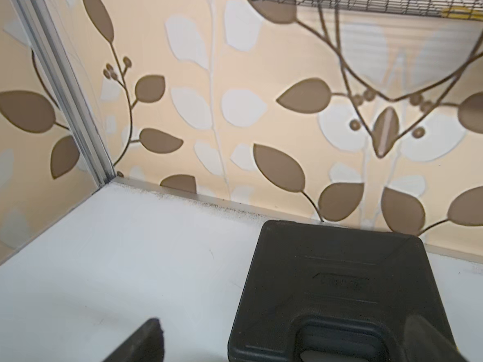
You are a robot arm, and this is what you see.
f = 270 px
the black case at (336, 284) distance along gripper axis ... 0.179 metres
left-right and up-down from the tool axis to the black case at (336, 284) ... 0.064 metres to the right, then 0.162 metres down
